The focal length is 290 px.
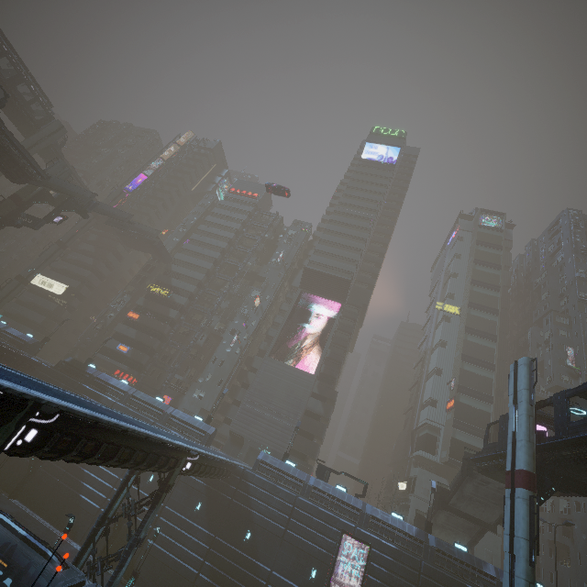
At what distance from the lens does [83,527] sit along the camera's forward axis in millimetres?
29109

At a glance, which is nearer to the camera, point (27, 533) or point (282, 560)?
point (27, 533)

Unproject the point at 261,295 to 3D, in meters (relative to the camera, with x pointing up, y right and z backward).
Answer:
(-0.46, -6.29, -58.31)

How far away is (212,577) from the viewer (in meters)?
26.3

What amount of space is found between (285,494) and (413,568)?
41.1 feet

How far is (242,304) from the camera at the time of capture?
57250 millimetres

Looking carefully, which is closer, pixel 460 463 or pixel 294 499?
pixel 294 499

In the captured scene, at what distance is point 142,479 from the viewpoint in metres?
31.1

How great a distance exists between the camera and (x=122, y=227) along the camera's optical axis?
165 ft

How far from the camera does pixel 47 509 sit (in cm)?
3016

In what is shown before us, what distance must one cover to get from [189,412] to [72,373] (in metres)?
17.1

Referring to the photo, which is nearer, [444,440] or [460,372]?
[444,440]

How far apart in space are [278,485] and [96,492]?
18965 millimetres

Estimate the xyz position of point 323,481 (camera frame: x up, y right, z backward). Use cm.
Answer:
(-2053, 326, -3212)

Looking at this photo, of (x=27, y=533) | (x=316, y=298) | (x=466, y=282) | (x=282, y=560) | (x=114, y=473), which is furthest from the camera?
(x=316, y=298)

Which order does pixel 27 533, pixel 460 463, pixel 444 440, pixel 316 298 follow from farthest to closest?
pixel 316 298
pixel 444 440
pixel 460 463
pixel 27 533

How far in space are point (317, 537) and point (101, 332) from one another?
48.8m

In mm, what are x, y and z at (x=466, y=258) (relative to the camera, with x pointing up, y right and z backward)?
(8279, 40535, -68812)

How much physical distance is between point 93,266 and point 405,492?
76.0 meters

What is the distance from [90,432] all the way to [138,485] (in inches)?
481

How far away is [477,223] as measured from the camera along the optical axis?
232ft

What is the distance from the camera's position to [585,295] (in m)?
55.4

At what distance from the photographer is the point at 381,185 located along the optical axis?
67812mm
